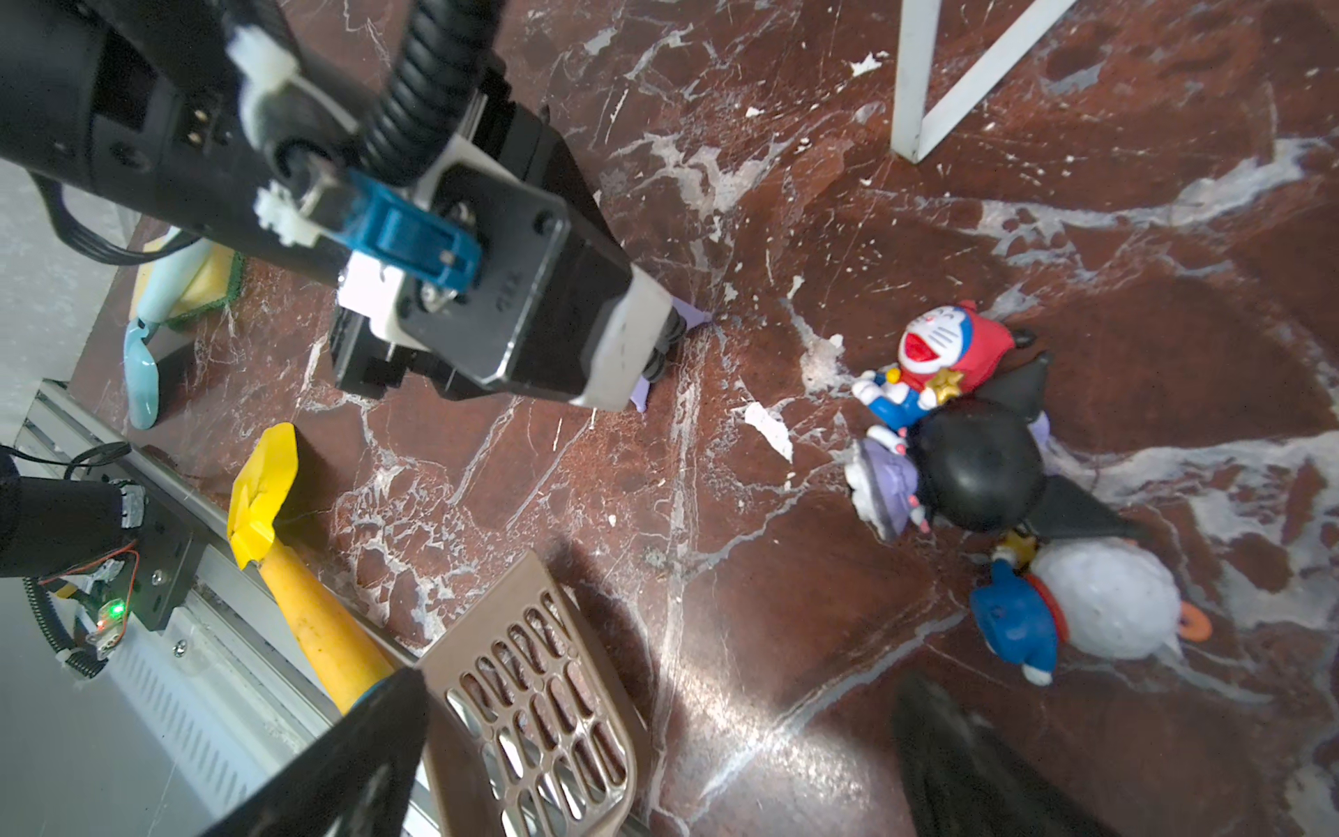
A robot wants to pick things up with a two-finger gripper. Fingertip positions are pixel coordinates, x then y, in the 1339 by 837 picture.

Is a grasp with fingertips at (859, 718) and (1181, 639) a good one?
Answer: No

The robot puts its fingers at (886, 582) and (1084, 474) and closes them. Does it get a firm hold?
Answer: Yes

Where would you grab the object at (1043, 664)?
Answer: [[828, 527], [1103, 448]]

